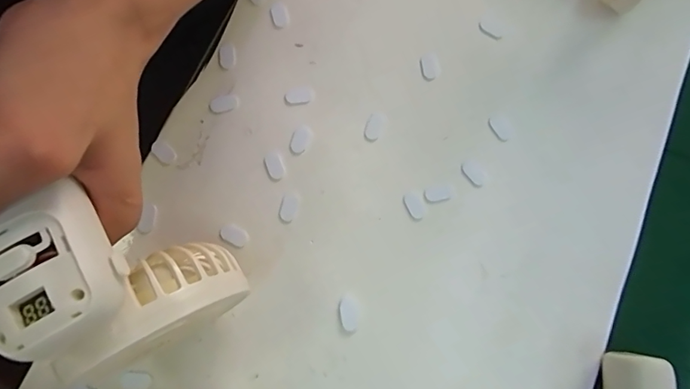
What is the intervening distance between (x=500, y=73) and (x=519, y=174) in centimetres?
6.9

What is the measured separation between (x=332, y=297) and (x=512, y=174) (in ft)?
0.45

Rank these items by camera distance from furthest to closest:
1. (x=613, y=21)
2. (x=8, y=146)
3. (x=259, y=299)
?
(x=613, y=21)
(x=259, y=299)
(x=8, y=146)

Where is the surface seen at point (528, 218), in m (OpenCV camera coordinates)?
(0.114, 0.015, 0.269)

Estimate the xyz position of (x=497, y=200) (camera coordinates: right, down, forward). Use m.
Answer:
(0.095, 0.004, 0.270)

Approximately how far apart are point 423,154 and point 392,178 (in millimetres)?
26

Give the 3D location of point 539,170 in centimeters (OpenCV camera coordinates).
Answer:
(12.2, -1.5, 27.3)

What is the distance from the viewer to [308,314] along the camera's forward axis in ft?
0.84

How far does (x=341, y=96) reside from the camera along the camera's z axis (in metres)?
0.28

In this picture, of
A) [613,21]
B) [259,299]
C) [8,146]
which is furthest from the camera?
[613,21]

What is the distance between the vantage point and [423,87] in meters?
0.29

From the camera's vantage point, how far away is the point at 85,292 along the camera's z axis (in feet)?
0.48

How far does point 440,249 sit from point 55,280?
7.79 inches

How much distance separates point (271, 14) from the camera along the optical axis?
296 mm

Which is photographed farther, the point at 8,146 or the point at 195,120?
the point at 195,120

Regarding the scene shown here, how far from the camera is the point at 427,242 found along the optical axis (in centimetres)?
26.7

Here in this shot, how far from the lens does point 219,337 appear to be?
0.25m

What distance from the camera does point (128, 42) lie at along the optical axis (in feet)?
0.56

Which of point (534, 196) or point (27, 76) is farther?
point (534, 196)

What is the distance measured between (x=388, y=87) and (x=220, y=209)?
0.13m

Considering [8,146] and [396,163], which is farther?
[396,163]

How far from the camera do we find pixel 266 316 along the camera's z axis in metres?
0.26

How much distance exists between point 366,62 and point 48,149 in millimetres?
202
